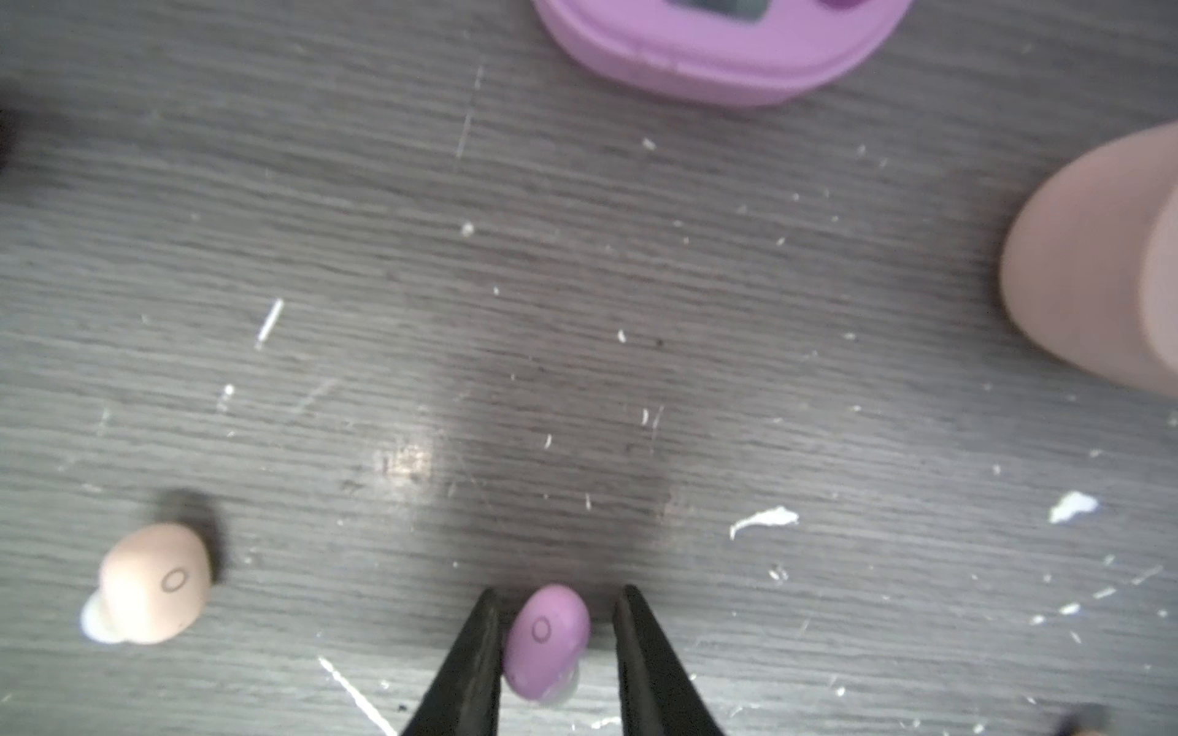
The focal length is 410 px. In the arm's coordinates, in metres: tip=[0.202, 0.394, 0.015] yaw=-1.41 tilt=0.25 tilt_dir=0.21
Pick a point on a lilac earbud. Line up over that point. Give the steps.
Lilac earbud: pixel (550, 630)
Going straight down, the gripper lands at: (558, 607)
Offset right in the picture ≈ -0.001 m
Offset up in the picture ≈ -0.003 m
Picture right, in the arm's axes = (cos(yaw), sin(yaw)) = (cos(-1.41), sin(-1.41)) = (0.160, -0.987)
Picture up, in the arm's axes = (-sin(yaw), cos(yaw)) = (0.987, 0.160)
Move = offset right × picture right + offset up × picture up = -0.001 × (0.160, -0.987) + (-0.003) × (0.987, 0.160) = (-0.003, 0.001) m
Target = tip + move = (0.202, 0.394) + (-0.003, 0.001) = (0.199, 0.395) m
Length of the move = √((-0.003)² + 0.001²) = 0.003 m
Lined up before the move (within 0.02 m)? 0.003 < 0.02, so yes
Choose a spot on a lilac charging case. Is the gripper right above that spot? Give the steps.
Lilac charging case: pixel (721, 52)
Going straight down, the gripper lands at: (558, 607)
Offset right in the picture ≈ 0.023 m
Offset up in the picture ≈ 0.098 m
Picture right, in the arm's axes = (cos(yaw), sin(yaw)) = (cos(-1.41), sin(-1.41)) = (0.160, -0.987)
Picture up, in the arm's axes = (-sin(yaw), cos(yaw)) = (0.987, 0.160)
Move = offset right × picture right + offset up × picture up = 0.023 × (0.160, -0.987) + 0.098 × (0.987, 0.160) = (0.100, -0.007) m
Target = tip + move = (0.202, 0.394) + (0.100, -0.007) = (0.302, 0.387) m
Length of the move = √(0.100² + (-0.007)²) = 0.100 m
Lined up (within 0.02 m)? 0.100 ≥ 0.02, so no
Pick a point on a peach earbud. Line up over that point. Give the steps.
Peach earbud: pixel (149, 599)
Going straight down, the gripper lands at: (558, 607)
Offset right in the picture ≈ -0.078 m
Offset up in the picture ≈ 0.013 m
Picture right, in the arm's axes = (cos(yaw), sin(yaw)) = (cos(-1.41), sin(-1.41)) = (0.160, -0.987)
Picture up, in the arm's axes = (-sin(yaw), cos(yaw)) = (0.987, 0.160)
Move = offset right × picture right + offset up × picture up = -0.078 × (0.160, -0.987) + 0.013 × (0.987, 0.160) = (0.000, 0.079) m
Target = tip + move = (0.202, 0.394) + (0.000, 0.079) = (0.202, 0.473) m
Length of the move = √(0.000² + 0.079²) = 0.079 m
Lined up before the move (within 0.02 m)? 0.079 ≥ 0.02, so no
